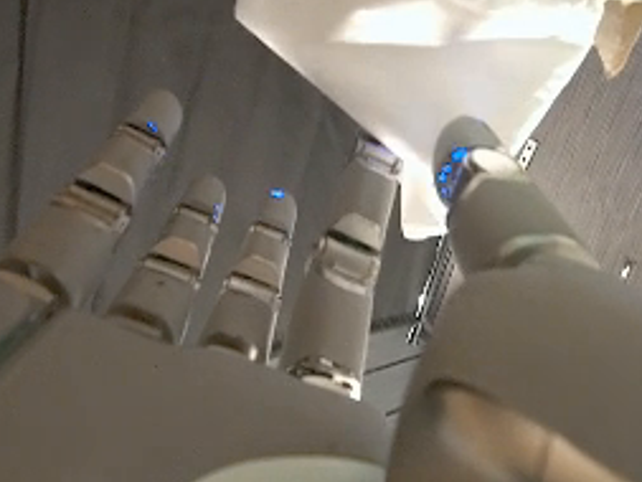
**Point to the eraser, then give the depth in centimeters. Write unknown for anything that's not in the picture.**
unknown

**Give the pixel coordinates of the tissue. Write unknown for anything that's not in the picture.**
column 419, row 24

